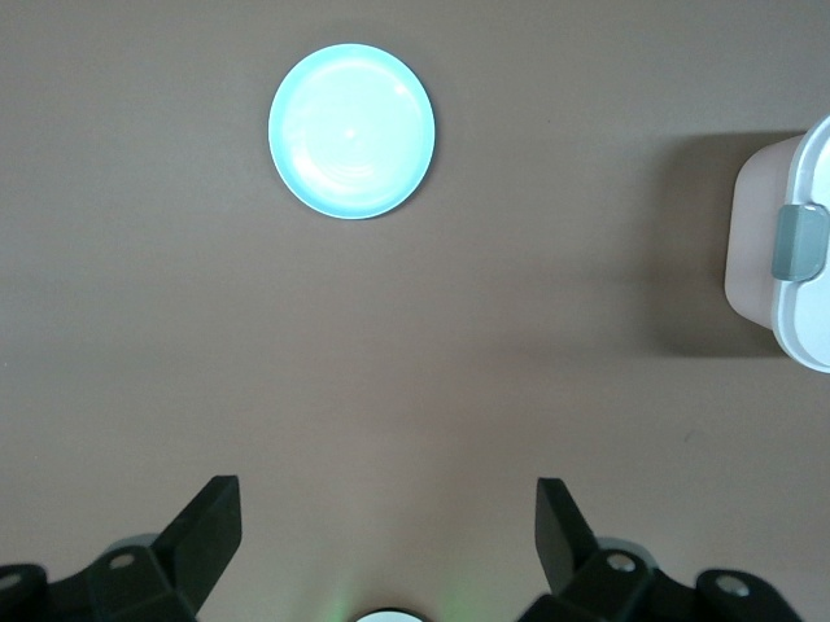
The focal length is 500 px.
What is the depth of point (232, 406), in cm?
64.6
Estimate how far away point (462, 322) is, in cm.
60.9
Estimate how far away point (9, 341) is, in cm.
64.4
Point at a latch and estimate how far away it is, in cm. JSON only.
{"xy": [789, 253], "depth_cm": 42.7}
